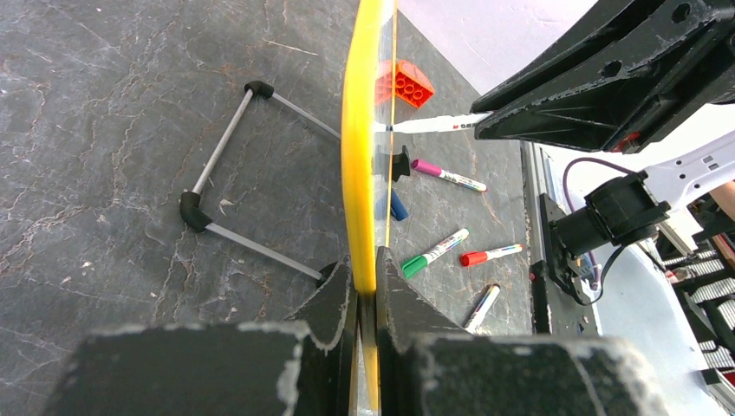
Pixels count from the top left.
The camera sees the spot at pixel [420, 164] at a depth of 421 millimetres.
The spot at pixel [552, 231] has a depth from the camera of 572 millimetres.
The distance from the camera to the spot at pixel [172, 201] is 224 millimetres.
In this photo, of the spot at pixel [556, 230] and the spot at pixel [542, 187], the more distant one is the spot at pixel [542, 187].
Along the camera's viewing axis, the spot at pixel [264, 26] is 378 millimetres out.
The distance separating the spot at pixel [542, 187] and the spot at pixel [552, 231] is roughly 142 millimetres.
